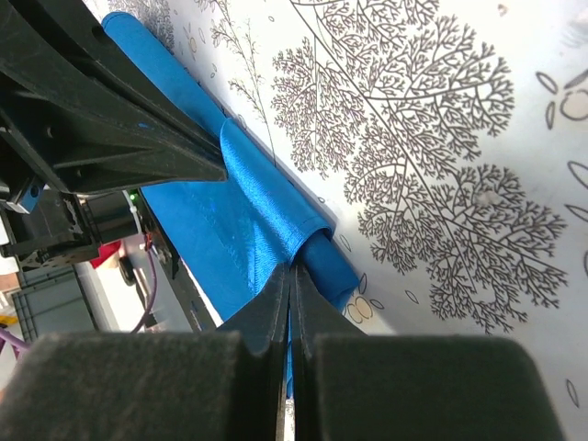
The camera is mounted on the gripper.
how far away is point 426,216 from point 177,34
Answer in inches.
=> about 7 in
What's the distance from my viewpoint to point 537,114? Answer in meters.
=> about 0.07 m
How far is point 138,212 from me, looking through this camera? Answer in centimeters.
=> about 45 cm
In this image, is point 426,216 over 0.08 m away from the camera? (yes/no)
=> yes
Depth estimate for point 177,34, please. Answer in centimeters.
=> about 21 cm
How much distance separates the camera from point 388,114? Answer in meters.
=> about 0.10 m
